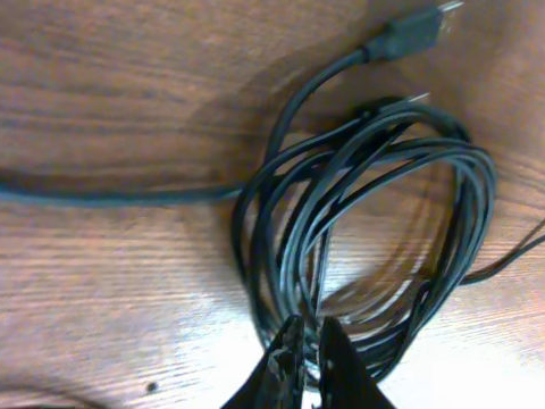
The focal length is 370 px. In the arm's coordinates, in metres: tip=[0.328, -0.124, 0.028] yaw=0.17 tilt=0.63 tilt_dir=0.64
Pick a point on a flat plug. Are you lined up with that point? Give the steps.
Flat plug: at (412, 32)
Going straight down, the gripper lands at: (257, 285)
Error right in the picture ≈ 0.063 m
Error up in the picture ≈ 0.090 m
Picture right, in the arm's axes = (cos(yaw), sin(yaw)) = (cos(0.17), sin(0.17)) = (0.986, 0.169)
Picture up, in the arm's axes = (-sin(yaw), cos(yaw)) = (-0.169, 0.986)
Move = error right · picture right + error up · picture up = 0.063 · (0.986, 0.169) + 0.090 · (-0.169, 0.986) = (0.047, 0.099) m
New position = tip + move = (0.328, -0.124) + (0.047, 0.099) = (0.375, -0.025) m
Distance to move = √(0.047² + 0.099²) = 0.110 m
Lined up (within 0.02 m)? 0.110 ≥ 0.02, so no
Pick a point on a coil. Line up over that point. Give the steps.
Coil: at (269, 238)
Going straight down, the gripper lands at: (257, 285)
Error right in the picture ≈ 0.005 m
Error up in the picture ≈ 0.016 m
Picture right, in the arm's axes = (cos(yaw), sin(yaw)) = (cos(0.17), sin(0.17)) = (0.986, 0.169)
Picture up, in the arm's axes = (-sin(yaw), cos(yaw)) = (-0.169, 0.986)
Move = error right · picture right + error up · picture up = 0.005 · (0.986, 0.169) + 0.016 · (-0.169, 0.986) = (0.002, 0.017) m
New position = tip + move = (0.328, -0.124) + (0.002, 0.017) = (0.330, -0.107) m
Distance to move = √(0.002² + 0.017²) = 0.017 m
Lined up already (within 0.02 m)? 0.017 < 0.02, so yes
